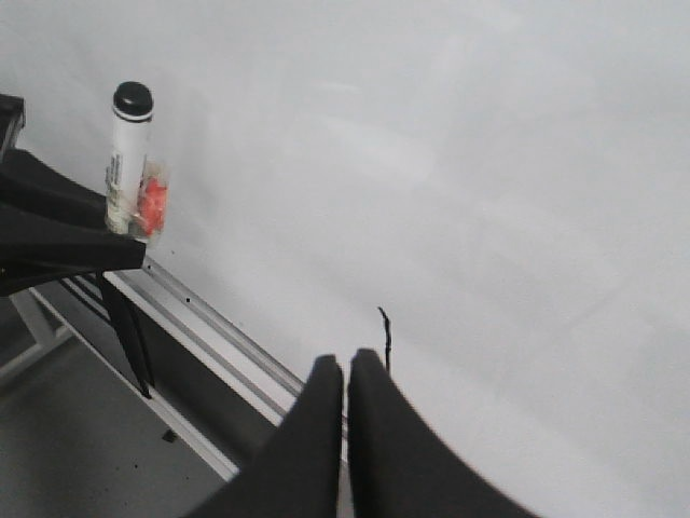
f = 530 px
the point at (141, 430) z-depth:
125.0 centimeters
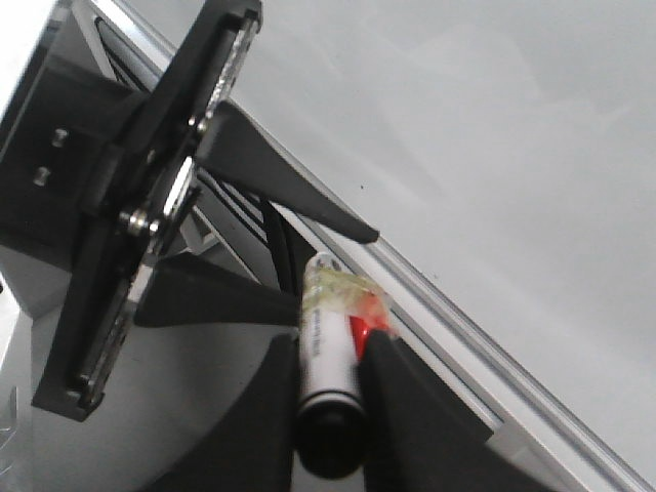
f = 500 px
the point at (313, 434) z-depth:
8.6 centimeters
